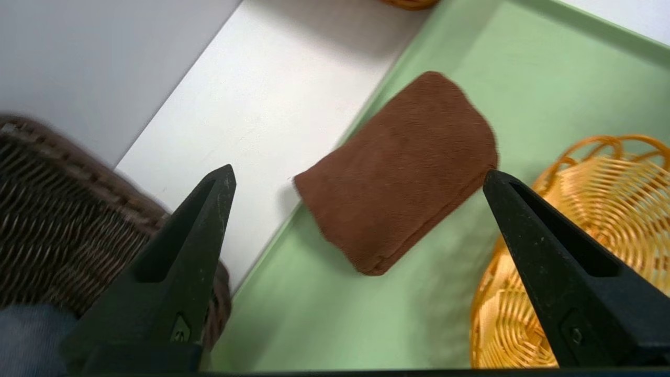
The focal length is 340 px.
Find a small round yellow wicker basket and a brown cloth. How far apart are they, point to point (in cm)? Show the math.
Small round yellow wicker basket: pixel (605, 182), depth: about 21.1 cm
Brown cloth: pixel (382, 189), depth: about 20.4 cm
Gap across the image: about 14.2 cm
Depth gap = 21.1 - 20.4 = 0.7 cm
Total distance = sqrt(gap across the image^2 + depth gap^2) = sqrt(14.2^2 + 0.7^2) = 14.2 cm
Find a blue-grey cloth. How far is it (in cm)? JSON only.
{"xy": [35, 325], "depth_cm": 22.2}
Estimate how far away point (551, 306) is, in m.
0.086
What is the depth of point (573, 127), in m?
0.249
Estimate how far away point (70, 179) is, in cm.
18.2
